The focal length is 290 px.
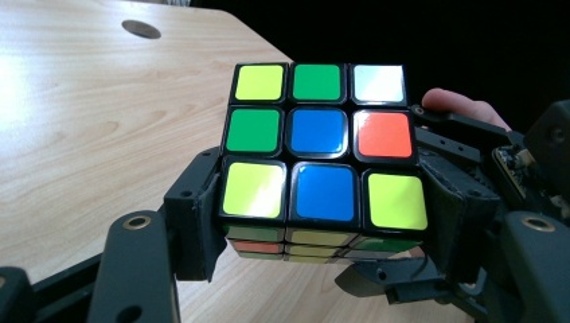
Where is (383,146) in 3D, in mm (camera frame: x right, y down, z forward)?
(30, -5, 88)

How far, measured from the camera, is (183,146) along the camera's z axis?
0.272 metres

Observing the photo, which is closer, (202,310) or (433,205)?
(433,205)

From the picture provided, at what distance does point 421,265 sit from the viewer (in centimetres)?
11.6

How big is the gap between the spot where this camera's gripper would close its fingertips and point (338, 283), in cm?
4.4

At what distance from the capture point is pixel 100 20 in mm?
364

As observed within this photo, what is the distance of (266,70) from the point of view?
106 millimetres

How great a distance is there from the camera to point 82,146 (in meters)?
0.223

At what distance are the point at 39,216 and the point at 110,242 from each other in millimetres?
159

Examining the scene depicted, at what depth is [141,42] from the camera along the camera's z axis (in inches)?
14.65

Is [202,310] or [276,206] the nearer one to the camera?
[276,206]

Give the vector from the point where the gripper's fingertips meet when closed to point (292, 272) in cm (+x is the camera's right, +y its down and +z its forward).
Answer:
(-0.4, 7.8, 11.1)

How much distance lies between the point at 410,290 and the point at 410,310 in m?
0.168

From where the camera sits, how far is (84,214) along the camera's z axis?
0.615 feet

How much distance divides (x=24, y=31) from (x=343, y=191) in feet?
1.214

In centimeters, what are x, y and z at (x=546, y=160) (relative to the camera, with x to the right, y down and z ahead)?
(12.3, 0.0, 13.6)

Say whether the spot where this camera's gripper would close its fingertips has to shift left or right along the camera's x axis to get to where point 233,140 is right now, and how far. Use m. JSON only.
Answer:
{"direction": "left", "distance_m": 0.026}

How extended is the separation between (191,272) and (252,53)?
476mm

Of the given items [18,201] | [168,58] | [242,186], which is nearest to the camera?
[242,186]

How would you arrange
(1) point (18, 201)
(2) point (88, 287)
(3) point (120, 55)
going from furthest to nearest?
(3) point (120, 55) > (1) point (18, 201) > (2) point (88, 287)

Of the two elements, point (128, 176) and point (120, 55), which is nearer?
point (128, 176)

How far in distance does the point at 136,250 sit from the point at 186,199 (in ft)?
0.051

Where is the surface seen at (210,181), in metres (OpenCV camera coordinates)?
(-0.021, 0.006, 0.084)

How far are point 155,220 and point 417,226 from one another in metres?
0.067

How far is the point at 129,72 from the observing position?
1.035 feet

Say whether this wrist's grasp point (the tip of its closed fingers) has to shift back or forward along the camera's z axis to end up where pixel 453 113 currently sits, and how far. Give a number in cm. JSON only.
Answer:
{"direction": "forward", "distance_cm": 5.2}

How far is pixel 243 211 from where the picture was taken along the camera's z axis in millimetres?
82
